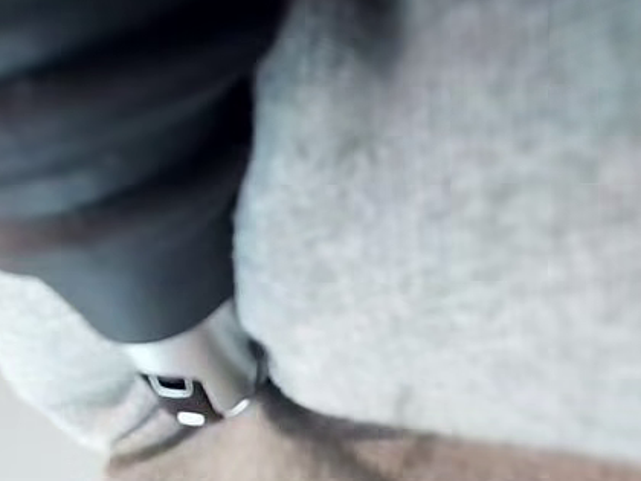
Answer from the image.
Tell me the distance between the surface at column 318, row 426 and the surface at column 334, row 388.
1.6cm.
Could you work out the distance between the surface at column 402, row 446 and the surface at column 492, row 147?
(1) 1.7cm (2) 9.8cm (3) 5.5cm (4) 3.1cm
3
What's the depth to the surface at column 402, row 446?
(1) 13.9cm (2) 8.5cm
2
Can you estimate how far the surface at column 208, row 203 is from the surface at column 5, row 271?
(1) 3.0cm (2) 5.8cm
1
